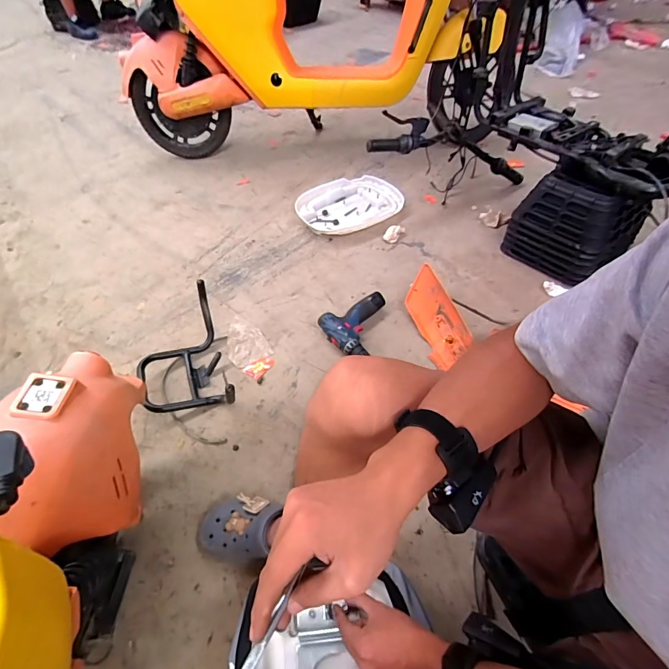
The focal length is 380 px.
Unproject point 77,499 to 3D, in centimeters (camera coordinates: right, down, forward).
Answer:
(-29.4, 19.0, 41.9)

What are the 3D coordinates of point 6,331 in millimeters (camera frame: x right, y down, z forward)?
(-894, -7, 1017)

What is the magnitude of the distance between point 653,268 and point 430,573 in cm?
58.7

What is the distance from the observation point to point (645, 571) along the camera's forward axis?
271 mm

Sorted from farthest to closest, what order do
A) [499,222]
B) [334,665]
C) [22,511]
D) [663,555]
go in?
1. [499,222]
2. [334,665]
3. [22,511]
4. [663,555]

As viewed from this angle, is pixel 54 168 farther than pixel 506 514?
Yes

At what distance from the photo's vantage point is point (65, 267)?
116.9cm

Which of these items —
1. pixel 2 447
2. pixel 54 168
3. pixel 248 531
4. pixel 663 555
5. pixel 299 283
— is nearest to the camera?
pixel 663 555

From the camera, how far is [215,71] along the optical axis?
135.5 centimetres

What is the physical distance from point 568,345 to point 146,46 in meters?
1.600

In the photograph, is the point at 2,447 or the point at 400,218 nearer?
the point at 2,447

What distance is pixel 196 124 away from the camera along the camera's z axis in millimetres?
1475

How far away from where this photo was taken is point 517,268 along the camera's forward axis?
1.104 meters

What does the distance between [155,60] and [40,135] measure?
2.733 ft

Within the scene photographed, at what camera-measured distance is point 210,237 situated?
1.235 metres

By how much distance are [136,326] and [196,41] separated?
0.960 m

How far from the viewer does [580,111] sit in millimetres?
1734

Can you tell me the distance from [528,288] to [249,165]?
1.101 meters

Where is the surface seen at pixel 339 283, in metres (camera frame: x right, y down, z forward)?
(0.014, -0.140, 1.085)

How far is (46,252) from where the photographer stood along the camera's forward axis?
1.224 m

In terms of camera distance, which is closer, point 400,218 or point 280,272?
point 280,272

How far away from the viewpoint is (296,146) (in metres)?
1.597

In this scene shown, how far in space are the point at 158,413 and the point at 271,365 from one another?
27.2 centimetres
